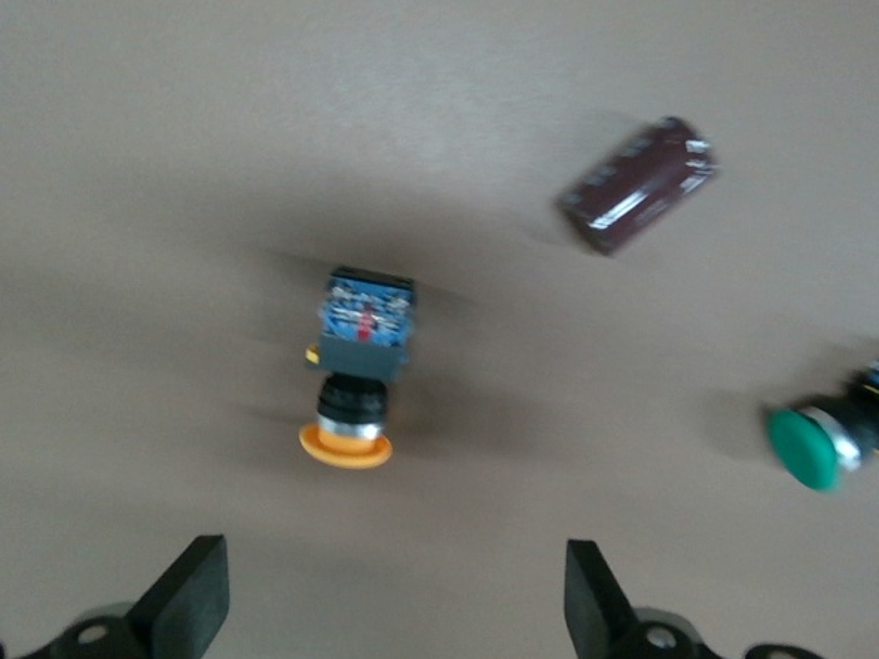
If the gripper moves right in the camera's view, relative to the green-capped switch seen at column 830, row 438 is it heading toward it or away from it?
Toward it.
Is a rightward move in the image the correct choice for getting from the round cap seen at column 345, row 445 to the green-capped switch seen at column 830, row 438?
Yes.
